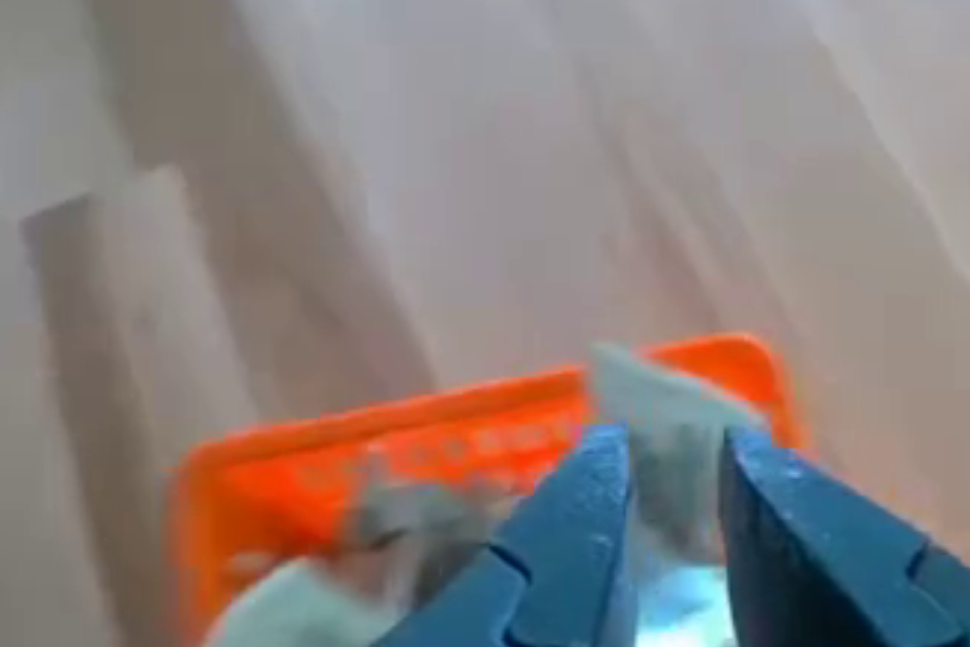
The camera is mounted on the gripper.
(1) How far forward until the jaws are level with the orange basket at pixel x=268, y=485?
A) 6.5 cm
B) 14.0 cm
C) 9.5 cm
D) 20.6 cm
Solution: A
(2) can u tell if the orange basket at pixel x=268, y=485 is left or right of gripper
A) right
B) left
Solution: B
